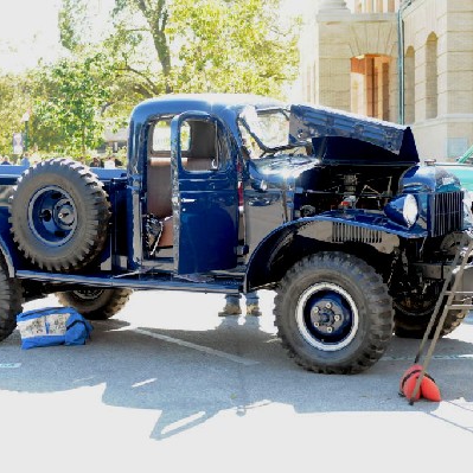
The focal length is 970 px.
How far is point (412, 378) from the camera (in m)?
6.582
